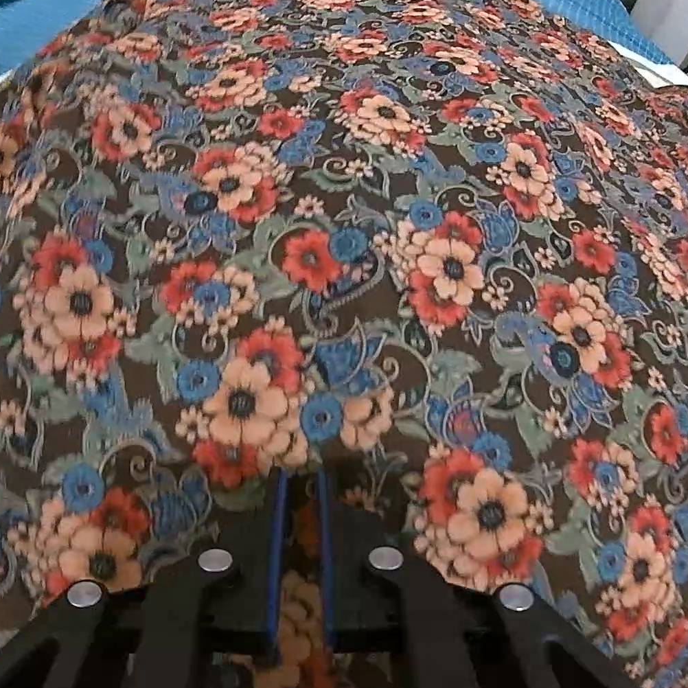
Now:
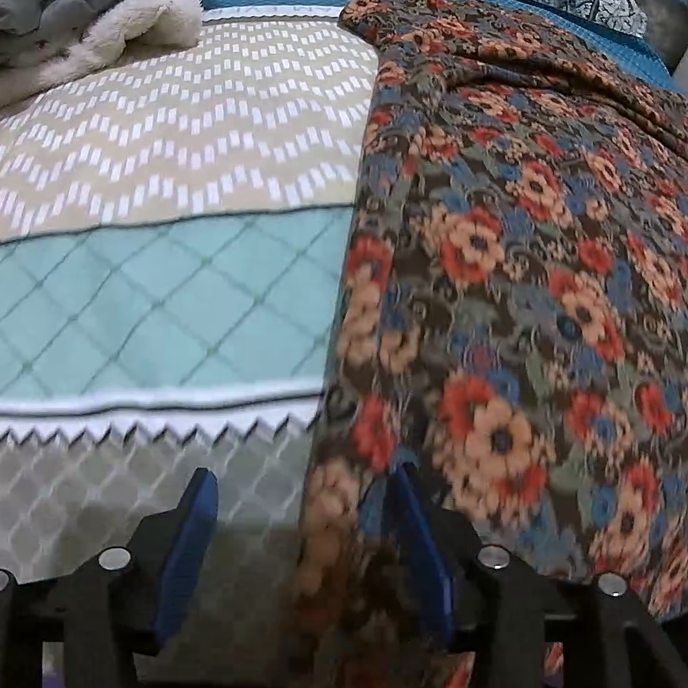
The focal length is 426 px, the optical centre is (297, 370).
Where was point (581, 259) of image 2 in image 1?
hidden
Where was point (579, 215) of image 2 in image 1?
hidden
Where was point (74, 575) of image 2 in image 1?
on the gripper
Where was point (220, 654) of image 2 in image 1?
out of view
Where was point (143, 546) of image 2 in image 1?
on the gripper
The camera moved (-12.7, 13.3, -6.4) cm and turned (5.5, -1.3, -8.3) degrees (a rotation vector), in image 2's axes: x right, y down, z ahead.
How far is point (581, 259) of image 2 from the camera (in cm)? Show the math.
Match in image 1: hidden, so can't triangulate
Estimated depth ~ 15.7 cm
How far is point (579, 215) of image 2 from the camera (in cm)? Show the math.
Match in image 1: hidden, so can't triangulate
Estimated depth ~ 17.0 cm
